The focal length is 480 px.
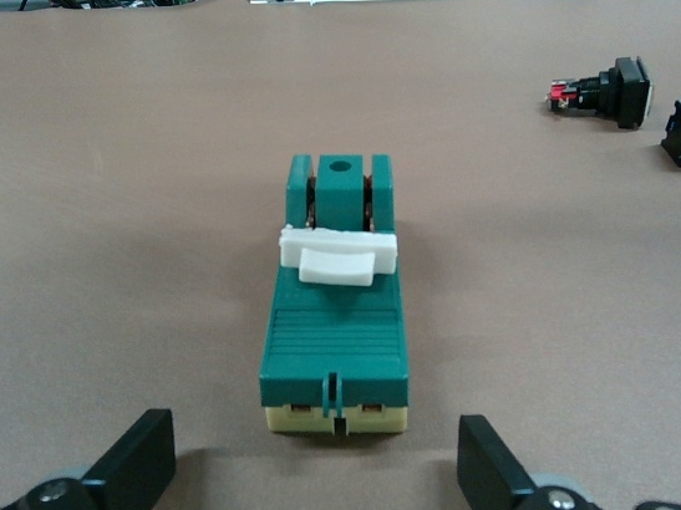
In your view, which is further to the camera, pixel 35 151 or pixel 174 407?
pixel 35 151

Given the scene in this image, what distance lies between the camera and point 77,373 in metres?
0.177

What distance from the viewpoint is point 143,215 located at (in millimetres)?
258

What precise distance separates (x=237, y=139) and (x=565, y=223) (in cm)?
21.1

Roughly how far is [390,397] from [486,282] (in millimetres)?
89

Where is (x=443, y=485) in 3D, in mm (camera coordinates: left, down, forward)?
(-30, 68, 140)

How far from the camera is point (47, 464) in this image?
0.150 m

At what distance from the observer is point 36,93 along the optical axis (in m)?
0.406

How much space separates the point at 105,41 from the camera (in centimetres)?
52.7

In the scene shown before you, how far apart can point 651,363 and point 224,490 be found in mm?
154

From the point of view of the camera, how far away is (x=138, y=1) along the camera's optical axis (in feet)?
2.303

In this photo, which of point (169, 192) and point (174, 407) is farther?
point (169, 192)

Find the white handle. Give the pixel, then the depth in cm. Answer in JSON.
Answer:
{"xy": [339, 258], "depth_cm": 15.3}

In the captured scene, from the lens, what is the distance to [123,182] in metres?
0.286

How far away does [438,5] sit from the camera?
617mm

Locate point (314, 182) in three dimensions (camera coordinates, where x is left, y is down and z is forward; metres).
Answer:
(0.010, -0.029, 0.196)

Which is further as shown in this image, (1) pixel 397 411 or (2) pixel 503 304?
(2) pixel 503 304

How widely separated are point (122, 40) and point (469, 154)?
1.395 ft
